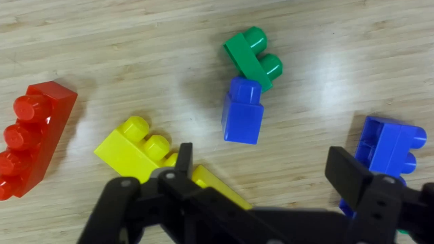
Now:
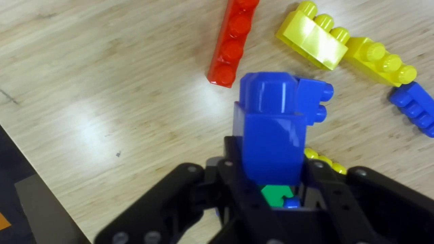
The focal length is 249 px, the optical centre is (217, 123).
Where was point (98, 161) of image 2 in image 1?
out of view
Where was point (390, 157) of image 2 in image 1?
out of view
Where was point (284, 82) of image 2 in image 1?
moved
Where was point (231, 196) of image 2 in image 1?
on the gripper
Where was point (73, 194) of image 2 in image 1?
out of view
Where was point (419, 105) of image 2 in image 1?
out of view
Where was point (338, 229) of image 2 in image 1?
on the gripper
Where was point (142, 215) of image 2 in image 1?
on the gripper
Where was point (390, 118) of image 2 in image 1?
out of view
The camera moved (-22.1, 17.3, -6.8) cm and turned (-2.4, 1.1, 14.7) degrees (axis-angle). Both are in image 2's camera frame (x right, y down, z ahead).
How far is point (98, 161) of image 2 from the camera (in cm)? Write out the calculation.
Same point in image 1: out of view, so can't triangulate
Depth ~ 39.2 cm
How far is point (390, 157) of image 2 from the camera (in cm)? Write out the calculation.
Same point in image 1: out of view, so can't triangulate
Depth ~ 46.4 cm
